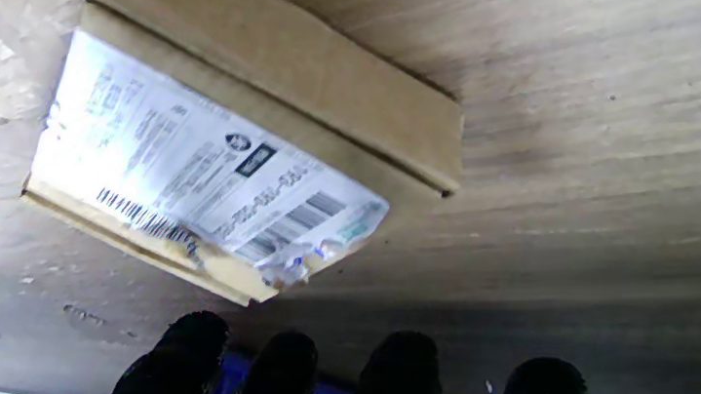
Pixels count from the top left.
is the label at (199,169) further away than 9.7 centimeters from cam yes
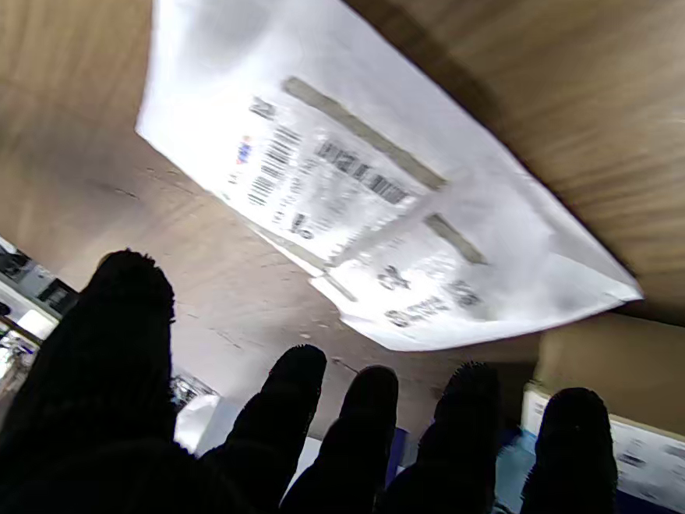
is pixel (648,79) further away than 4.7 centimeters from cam yes
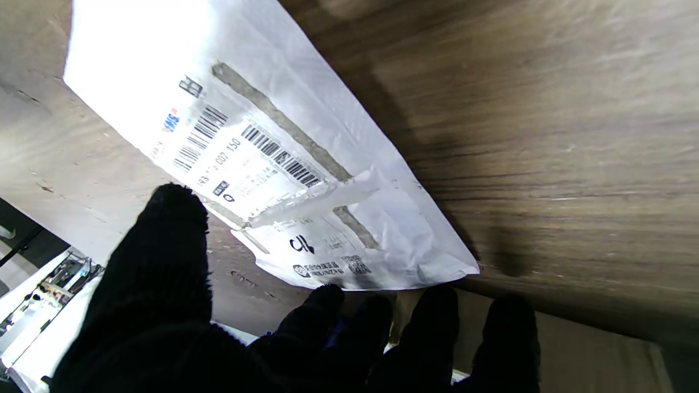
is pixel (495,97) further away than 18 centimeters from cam no
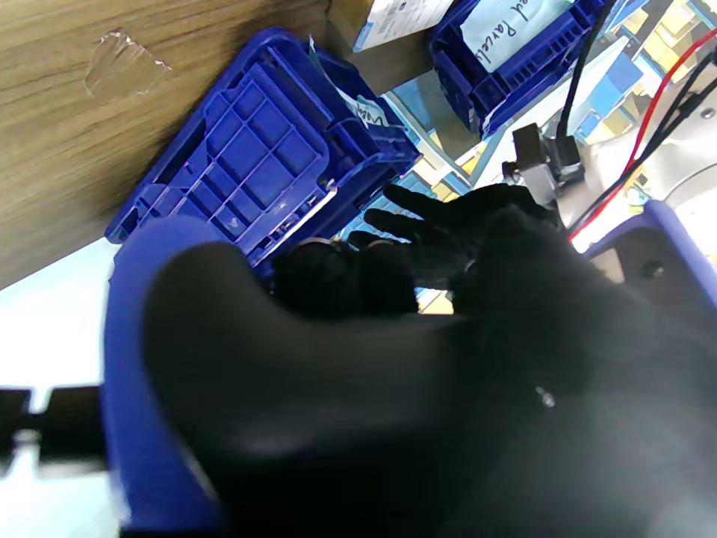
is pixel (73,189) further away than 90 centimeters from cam no
